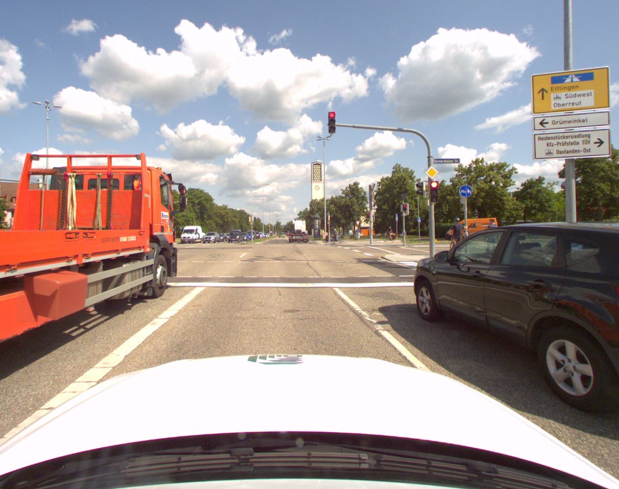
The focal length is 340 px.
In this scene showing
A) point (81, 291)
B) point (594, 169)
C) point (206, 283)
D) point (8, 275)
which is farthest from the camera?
point (594, 169)

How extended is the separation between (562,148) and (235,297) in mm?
10435

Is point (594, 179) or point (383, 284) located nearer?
point (383, 284)

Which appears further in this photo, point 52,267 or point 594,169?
point 594,169

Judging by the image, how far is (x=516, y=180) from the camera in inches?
1613

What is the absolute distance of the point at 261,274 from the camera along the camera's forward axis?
1094 cm

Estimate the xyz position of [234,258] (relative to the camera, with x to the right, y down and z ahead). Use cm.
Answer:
(-382, 68, 1637)

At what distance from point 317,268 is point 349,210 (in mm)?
48268

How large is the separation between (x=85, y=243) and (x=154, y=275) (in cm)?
269

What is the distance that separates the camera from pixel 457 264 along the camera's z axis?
16.4 ft

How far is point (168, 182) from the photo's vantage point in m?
7.39

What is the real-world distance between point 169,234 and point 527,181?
4987 cm

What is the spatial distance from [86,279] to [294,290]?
502 cm

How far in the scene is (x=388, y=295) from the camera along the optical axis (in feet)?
25.8

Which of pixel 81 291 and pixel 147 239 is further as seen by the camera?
pixel 147 239

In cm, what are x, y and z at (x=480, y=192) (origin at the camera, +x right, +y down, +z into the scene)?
(1927, -603, 4110)

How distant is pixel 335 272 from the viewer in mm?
11575

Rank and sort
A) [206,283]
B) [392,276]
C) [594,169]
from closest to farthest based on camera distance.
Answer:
[206,283]
[392,276]
[594,169]

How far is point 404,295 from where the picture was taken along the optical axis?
7.78 meters

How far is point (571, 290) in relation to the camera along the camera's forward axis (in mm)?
3279

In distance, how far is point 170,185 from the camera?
8.08 metres

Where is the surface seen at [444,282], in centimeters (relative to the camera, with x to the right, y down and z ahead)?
(199, 55, 538)

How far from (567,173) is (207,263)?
43.1 metres
